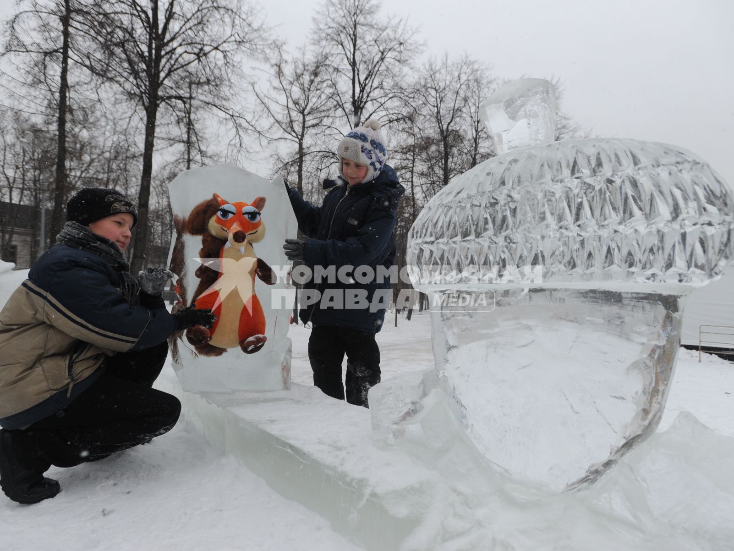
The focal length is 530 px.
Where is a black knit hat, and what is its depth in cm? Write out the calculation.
Position in the image: (98, 205)
Opposite edges: (67, 206), (133, 203)
Size in pixels = √((133 - 67)² + (206 - 203)²) = 66 px
Physical size ≈ 21.2 cm
Depth = focal length · physical size / size in pixels = 530 · 21.2 / 66 = 170.2 cm
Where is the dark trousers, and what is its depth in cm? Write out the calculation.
Position in the image: (107, 414)
Opposite edges: (37, 454), (164, 362)
Size in pixels = √((164 - 37)² + (454 - 362)²) = 157 px
Physical size ≈ 47.6 cm
Depth = focal length · physical size / size in pixels = 530 · 47.6 / 157 = 160.7 cm
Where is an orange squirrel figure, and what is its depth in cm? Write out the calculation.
Position in the image: (228, 274)
Opposite edges: (228, 202), (230, 347)
Size in pixels = √((230 - 228)² + (347 - 202)²) = 145 px
Physical size ≈ 55.0 cm
Depth = focal length · physical size / size in pixels = 530 · 55.0 / 145 = 201.0 cm
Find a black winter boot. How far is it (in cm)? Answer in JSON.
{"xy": [19, 469], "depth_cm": 149.5}
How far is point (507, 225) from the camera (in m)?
1.15
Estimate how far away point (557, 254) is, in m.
1.10
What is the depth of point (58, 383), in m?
1.51
